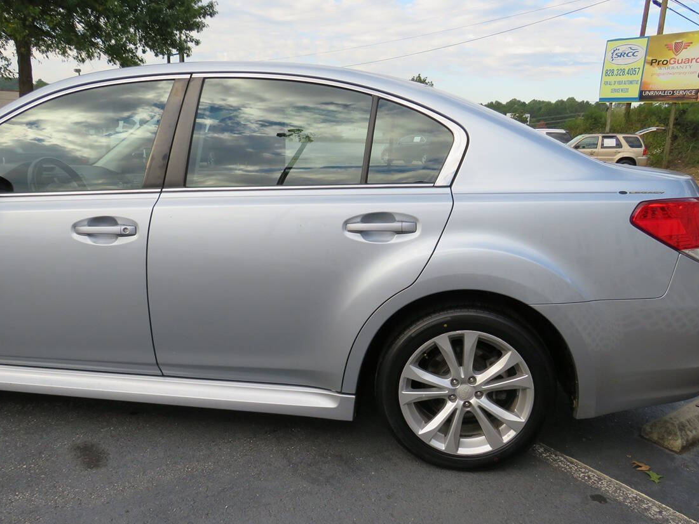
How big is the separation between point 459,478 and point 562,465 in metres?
0.49

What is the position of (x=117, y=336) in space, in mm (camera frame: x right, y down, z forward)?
(-1037, 333, 2597)

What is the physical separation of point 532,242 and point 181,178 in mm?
1530

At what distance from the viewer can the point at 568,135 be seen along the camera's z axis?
29040mm

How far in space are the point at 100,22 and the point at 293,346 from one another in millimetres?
15867

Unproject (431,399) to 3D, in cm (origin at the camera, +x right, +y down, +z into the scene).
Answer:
(35, 59, 249)

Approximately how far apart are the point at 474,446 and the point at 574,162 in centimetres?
128

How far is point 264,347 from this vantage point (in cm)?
252

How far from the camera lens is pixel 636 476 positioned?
8.23 feet

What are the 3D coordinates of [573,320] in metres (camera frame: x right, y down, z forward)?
(0.89, 0.23, 2.31)

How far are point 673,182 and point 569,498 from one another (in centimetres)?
135

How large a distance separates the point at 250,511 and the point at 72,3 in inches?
613

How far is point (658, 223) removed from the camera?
90.5 inches

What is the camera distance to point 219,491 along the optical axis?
2343 millimetres

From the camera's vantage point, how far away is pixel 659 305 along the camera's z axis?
90.1 inches

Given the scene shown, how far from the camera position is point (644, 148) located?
75.5ft

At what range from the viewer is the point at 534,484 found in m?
2.43

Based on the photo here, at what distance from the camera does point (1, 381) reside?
8.95ft
